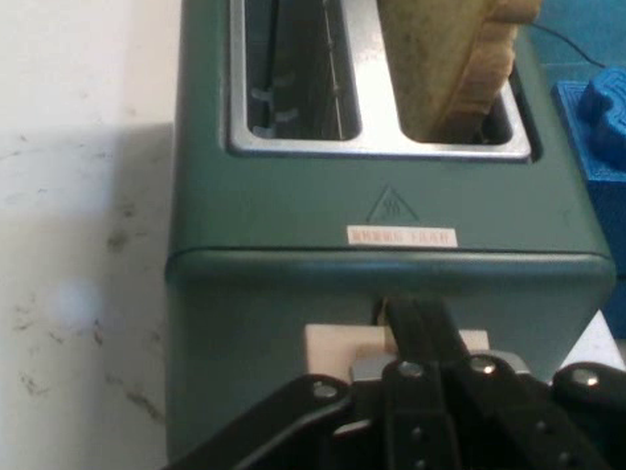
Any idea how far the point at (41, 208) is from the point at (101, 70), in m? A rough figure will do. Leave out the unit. 0.11
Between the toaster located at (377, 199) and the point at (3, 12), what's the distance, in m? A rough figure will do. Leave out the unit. 0.37
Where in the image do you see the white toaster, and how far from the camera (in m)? White toaster not found
